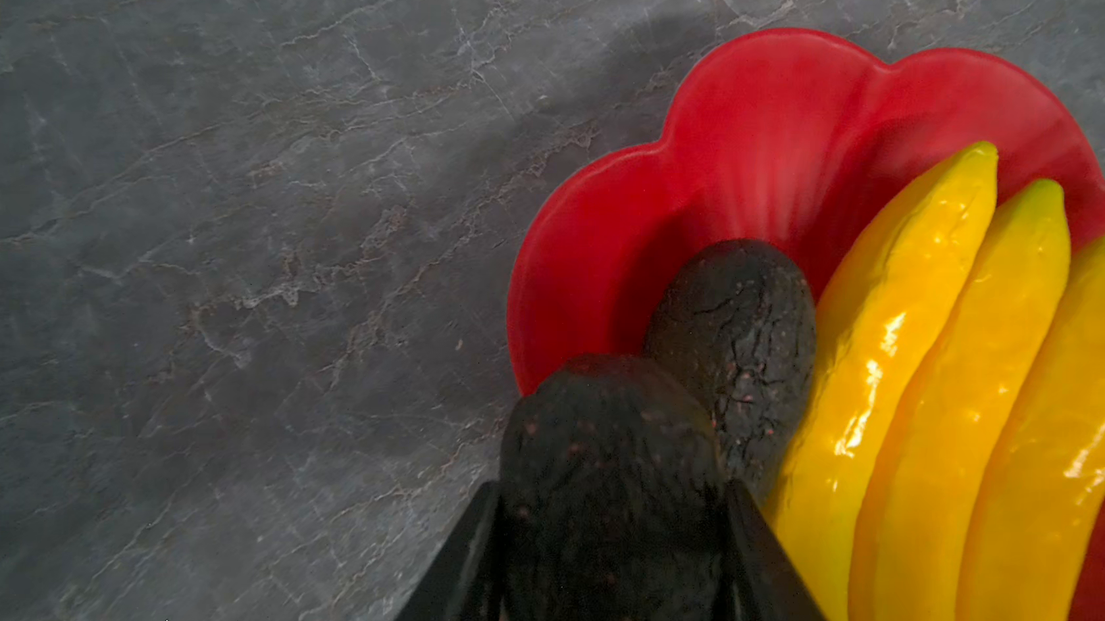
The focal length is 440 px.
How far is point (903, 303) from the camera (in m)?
0.14
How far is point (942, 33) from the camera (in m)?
0.22
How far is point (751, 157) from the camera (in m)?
0.16
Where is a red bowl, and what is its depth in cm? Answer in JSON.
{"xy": [803, 129], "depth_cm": 16.4}
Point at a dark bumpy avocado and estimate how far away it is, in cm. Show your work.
Pixel: (609, 441)
Edges: (501, 511), (718, 511)
Apparent span = 718 − 501 = 217 px
True span ≈ 4.0 cm
Depth = focal length × true span ÷ apparent span = 440 × 4.0 ÷ 217 = 8.1 cm
